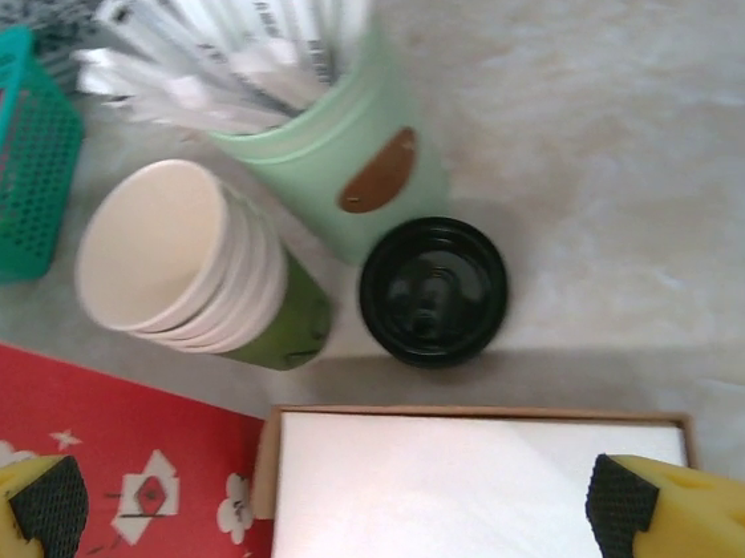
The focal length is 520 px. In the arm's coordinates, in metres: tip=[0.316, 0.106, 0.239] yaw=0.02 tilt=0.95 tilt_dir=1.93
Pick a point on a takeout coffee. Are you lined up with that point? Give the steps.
Takeout coffee: at (430, 291)
Where the gripper would land if lowered straight down: (500, 503)
Error right in the image ~ -0.030 m
Error up in the image ~ 0.123 m
Image right, in the arm's axes = (cos(yaw), sin(yaw)) = (cos(0.02), sin(0.02)) = (1.000, 0.020)
Image up, in the arm's axes = (-sin(yaw), cos(yaw)) = (-0.020, 1.000)
Move = error right * image right + error up * image up = -0.030 * (1.000, 0.020) + 0.123 * (-0.020, 1.000) = (-0.032, 0.122) m
Target = tip + move = (0.316, 0.106) + (-0.032, 0.122) = (0.284, 0.228) m
Distance to move = sqrt((-0.032)**2 + 0.122**2) = 0.126 m
Lined up (within 0.02 m)? 0.126 >= 0.02, so no
